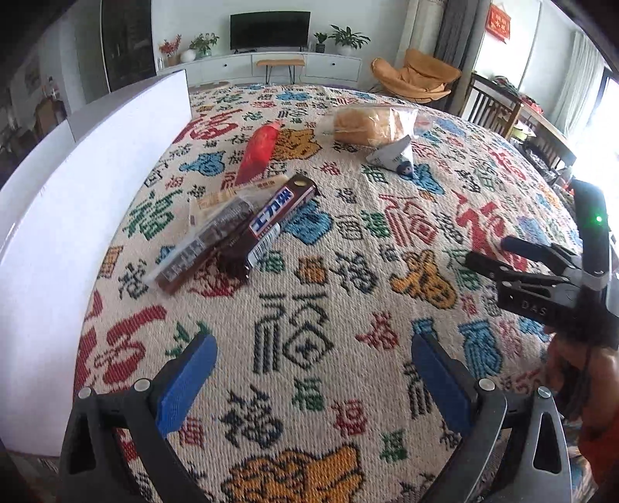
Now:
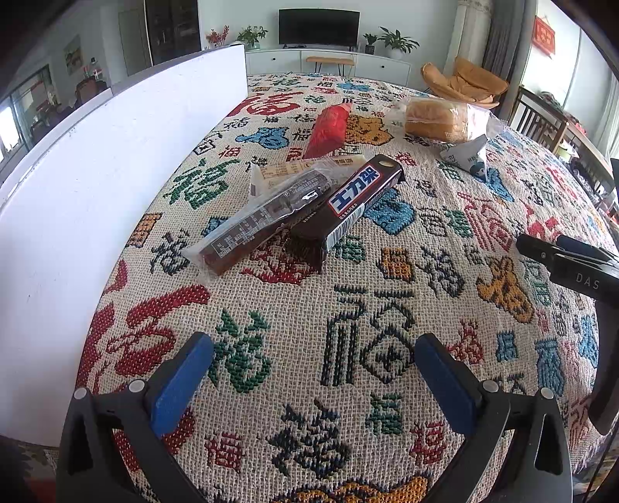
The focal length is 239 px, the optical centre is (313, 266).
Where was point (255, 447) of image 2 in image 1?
[211, 426]
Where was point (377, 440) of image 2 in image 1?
[303, 415]
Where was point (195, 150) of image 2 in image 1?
[146, 182]
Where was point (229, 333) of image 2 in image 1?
[183, 339]
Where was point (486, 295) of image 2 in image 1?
[400, 287]
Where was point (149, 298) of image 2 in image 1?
[121, 319]
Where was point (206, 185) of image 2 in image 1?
[156, 217]
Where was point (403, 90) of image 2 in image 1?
[342, 93]
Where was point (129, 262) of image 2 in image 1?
[102, 292]
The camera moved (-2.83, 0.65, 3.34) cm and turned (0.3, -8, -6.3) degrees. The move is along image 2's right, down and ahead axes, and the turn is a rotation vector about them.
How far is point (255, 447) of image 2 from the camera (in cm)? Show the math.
In image 1: (211, 426)
Lens distortion: too large to triangulate
Depth: about 8.4 cm
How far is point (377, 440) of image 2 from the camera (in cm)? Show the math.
In image 1: (303, 415)
Lens distortion: too large to triangulate
Depth: about 8.7 cm
